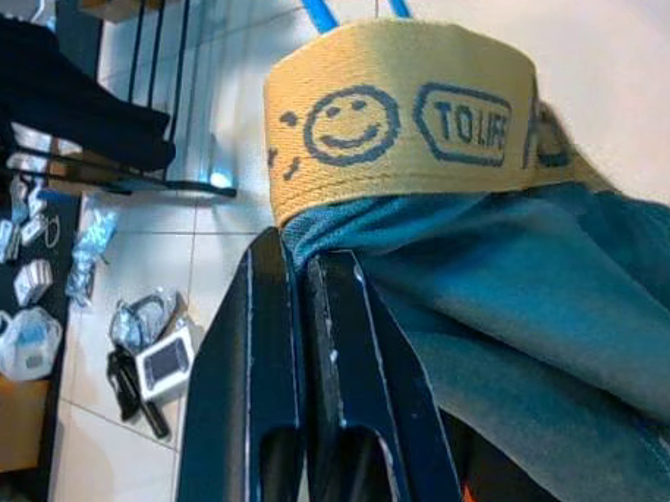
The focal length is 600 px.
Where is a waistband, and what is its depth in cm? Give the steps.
Position in the image: (408, 125)
Edges: (422, 22), (441, 193)
Size in pixels = √((441 - 422)² + (193 - 22)²) = 172 px
Real size ≈ 3.1 cm
Distance from the camera = focal length · real size / size in pixels = 600 · 3.1 / 172 = 10.8 cm
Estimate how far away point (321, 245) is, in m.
0.095
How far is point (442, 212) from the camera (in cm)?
10.4
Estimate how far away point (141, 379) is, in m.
1.467
